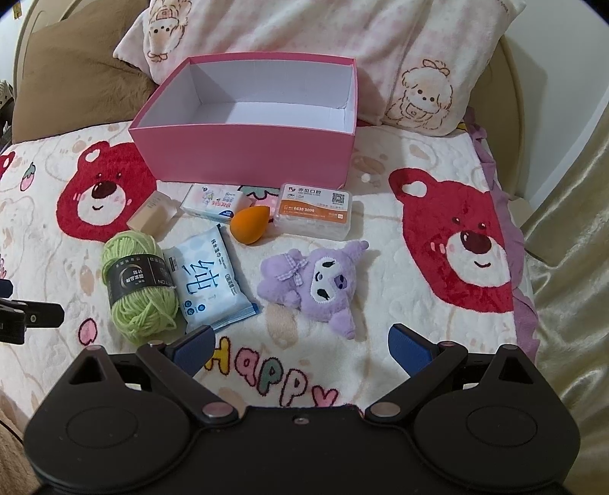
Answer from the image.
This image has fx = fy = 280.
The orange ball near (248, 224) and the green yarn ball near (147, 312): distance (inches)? 5.9
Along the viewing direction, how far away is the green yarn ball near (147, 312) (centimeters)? 23.8
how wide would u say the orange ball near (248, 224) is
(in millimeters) 45
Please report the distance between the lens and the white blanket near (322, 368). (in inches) 10.7
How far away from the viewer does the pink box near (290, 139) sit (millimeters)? 289
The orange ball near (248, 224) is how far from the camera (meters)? 0.320
